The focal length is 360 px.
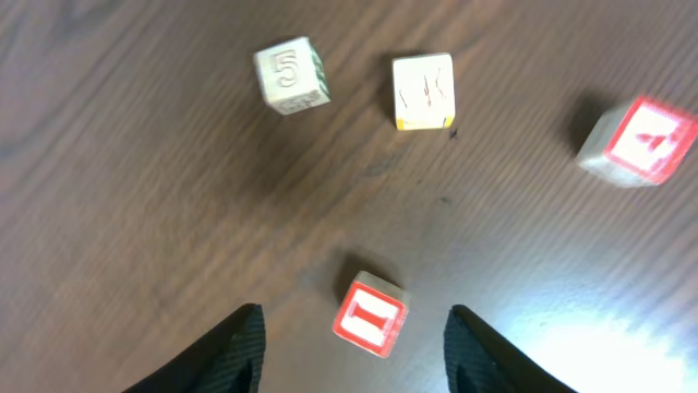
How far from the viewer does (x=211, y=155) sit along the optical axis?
229 millimetres

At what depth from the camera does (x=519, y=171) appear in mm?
199

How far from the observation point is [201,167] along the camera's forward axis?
0.753 feet

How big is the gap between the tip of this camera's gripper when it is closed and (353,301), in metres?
0.09

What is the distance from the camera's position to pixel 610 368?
0.19m

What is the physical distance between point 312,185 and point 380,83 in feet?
0.24

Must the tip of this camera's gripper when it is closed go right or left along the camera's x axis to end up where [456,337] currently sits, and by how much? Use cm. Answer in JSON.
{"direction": "right", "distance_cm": 2.6}

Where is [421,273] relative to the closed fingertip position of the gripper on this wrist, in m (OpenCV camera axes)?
(0.041, 0.011, 0.111)

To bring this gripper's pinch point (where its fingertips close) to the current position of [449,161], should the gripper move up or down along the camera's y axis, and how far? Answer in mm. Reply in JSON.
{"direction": "up", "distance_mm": 55}

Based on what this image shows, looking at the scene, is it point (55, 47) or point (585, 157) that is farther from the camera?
point (55, 47)

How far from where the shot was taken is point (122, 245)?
237 mm

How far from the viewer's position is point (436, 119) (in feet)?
0.59

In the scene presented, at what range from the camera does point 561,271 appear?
7.66 inches

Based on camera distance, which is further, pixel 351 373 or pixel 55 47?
pixel 55 47

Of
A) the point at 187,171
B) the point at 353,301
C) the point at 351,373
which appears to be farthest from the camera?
the point at 187,171

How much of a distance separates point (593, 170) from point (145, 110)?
10.90 inches

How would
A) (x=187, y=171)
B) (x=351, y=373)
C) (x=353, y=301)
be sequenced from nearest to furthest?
(x=353, y=301)
(x=351, y=373)
(x=187, y=171)

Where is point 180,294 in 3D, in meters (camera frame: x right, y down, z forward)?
(-0.112, 0.063, 0.229)

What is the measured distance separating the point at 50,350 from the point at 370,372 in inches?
8.77

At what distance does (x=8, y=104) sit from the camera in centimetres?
25.5

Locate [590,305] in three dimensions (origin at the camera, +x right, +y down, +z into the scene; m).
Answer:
(0.130, 0.059, 0.192)

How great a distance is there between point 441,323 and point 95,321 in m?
0.23

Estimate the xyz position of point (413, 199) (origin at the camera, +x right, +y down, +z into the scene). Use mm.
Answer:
(36, 1, 208)

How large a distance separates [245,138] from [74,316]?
0.17m

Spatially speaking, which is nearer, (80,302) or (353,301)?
(353,301)

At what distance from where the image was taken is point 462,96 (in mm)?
205

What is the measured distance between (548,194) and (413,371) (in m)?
0.13
